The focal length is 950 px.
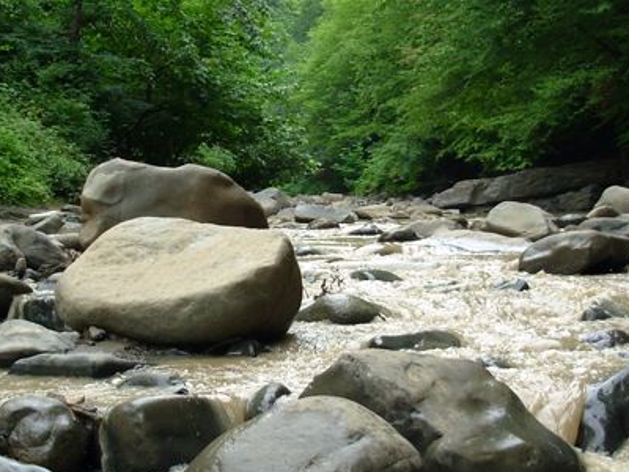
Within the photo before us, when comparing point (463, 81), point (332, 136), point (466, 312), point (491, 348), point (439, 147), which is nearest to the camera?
point (491, 348)

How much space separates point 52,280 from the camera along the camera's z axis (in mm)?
6674

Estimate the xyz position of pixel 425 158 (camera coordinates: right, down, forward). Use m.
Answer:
(3.03, -2.13, 26.31)

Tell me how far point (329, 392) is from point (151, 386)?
91 cm

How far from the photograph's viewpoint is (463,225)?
493 inches

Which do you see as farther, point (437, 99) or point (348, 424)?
point (437, 99)

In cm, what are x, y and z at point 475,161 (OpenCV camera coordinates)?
(427, -198, 2555)

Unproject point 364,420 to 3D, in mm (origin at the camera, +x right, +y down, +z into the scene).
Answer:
(140, 525, 2705)

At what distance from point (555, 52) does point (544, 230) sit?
6443mm

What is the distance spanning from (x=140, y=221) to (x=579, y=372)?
256 cm

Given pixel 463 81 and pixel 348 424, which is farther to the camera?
pixel 463 81

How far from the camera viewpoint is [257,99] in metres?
19.1

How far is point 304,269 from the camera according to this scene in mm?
7740

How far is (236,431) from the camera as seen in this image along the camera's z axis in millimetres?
2663

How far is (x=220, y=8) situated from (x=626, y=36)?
7.71 m

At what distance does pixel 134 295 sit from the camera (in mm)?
4777

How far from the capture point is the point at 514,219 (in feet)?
36.4

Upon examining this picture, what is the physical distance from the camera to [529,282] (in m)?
6.44

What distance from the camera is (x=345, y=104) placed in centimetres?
3413

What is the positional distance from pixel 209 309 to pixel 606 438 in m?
1.99

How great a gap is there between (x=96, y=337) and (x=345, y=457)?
258cm

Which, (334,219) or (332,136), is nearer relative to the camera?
(334,219)

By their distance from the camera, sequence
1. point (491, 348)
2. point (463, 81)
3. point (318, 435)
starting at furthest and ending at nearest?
point (463, 81), point (491, 348), point (318, 435)
